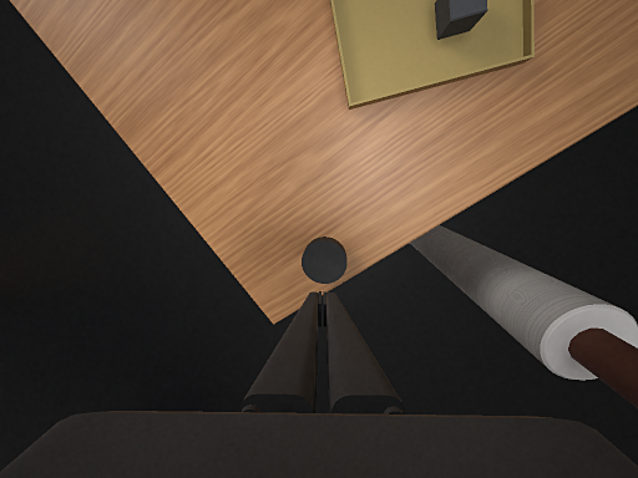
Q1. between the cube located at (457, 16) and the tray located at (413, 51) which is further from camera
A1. tray

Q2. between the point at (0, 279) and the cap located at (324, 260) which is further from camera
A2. point at (0, 279)

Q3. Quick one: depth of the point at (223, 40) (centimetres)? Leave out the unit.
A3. 21.1

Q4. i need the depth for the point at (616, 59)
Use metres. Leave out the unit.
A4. 0.192

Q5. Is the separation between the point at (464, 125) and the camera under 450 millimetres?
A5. Yes.

